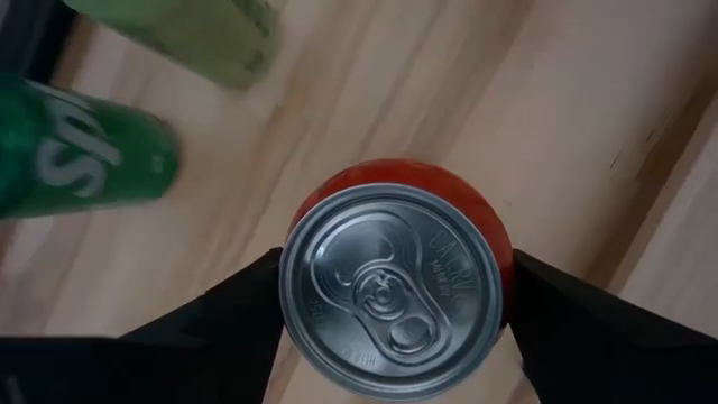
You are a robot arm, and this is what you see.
<question>Looking at this photo, what's the depth of pixel (377, 246)? In inches, please. No need to be exact.</question>
<answer>3 inches</answer>
<question>What distance is the red can @ (393, 294) from the camera at? In inches, please. No need to be exact.</question>
<answer>3 inches</answer>
<question>how far apart the red can @ (393, 294) and pixel (34, 172)
In inches, please. No need to be exact.</question>
<answer>6 inches</answer>
<question>Guess how far pixel (34, 172) is from the lens. In inches, please. No need to be exact.</question>
<answer>6 inches</answer>
<question>Pixel (609, 195) is how far from the camera? In inches, please. No need to be exact.</question>
<answer>9 inches</answer>
<question>I need to know if pixel (263, 213) is closer than 20 inches to the camera.</question>
<answer>yes</answer>
